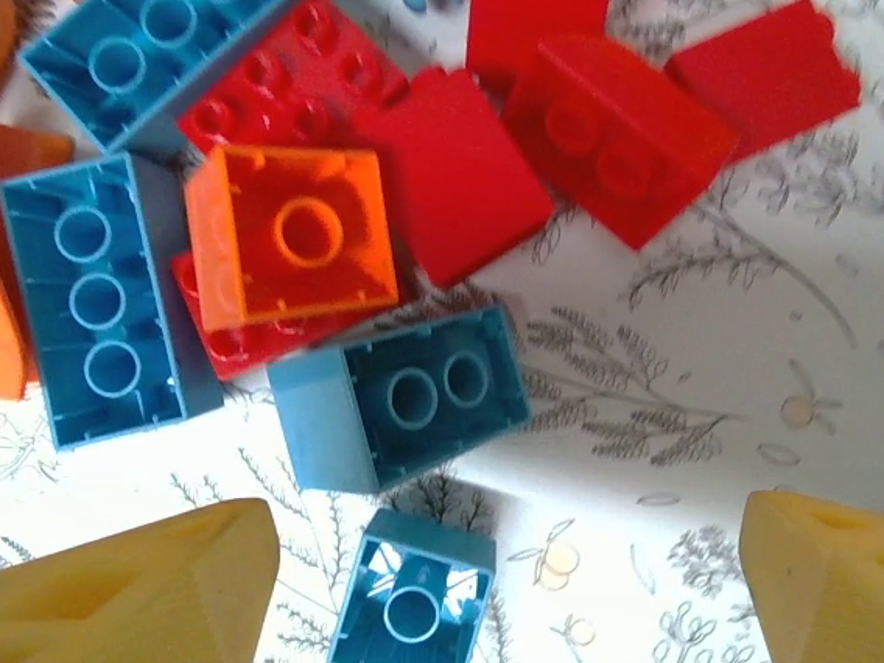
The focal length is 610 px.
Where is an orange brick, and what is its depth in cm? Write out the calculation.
Position in the image: (288, 223)
Edges: (192, 241), (385, 213)
Size in the image = sqrt((385 - 192)^2 + (241 - 213)^2) = 195 px
True size: about 3.9 cm
Depth = focal length * true size / size in the image = 610 * 3.9 / 195 = 12.2 cm
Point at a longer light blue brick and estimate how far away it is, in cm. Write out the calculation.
Position in the image: (95, 226)
Edges: (84, 163), (142, 429)
Size in the image = sqrt((142 - 84)^2 + (429 - 163)^2) = 272 px
True size: about 6.3 cm
Depth = focal length * true size / size in the image = 610 * 6.3 / 272 = 14.1 cm
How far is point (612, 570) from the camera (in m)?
0.160
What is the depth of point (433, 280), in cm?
13.0
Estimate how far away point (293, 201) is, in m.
0.118
